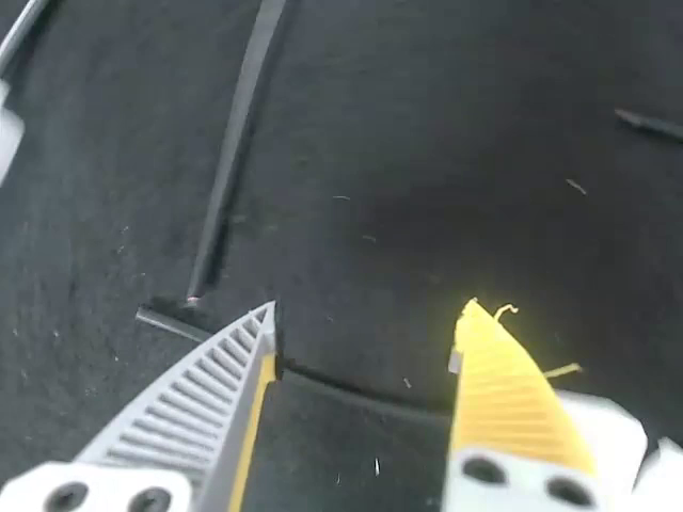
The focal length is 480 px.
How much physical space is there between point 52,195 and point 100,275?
1.18 inches

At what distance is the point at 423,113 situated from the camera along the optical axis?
16.7 cm

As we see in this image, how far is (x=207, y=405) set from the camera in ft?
0.30

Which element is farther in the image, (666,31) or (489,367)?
(666,31)

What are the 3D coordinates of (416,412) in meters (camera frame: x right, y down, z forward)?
(0.032, 0.059, 0.177)

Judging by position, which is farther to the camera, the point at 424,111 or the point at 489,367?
the point at 424,111

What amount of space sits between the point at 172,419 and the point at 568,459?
6.8 cm

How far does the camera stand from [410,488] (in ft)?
0.59

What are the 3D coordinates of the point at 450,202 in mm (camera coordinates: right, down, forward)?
(43, -17, 170)

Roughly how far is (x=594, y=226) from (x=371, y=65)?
0.10 m

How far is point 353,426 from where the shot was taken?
17.6 cm

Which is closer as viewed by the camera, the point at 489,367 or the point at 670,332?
the point at 489,367

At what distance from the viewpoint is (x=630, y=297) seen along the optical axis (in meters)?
0.18

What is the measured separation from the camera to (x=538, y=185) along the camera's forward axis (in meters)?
0.17

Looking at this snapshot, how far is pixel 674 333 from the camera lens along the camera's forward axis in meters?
0.18

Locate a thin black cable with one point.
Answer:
(229,160)

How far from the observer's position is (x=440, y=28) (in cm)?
16.4

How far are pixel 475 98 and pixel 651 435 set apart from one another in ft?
0.48
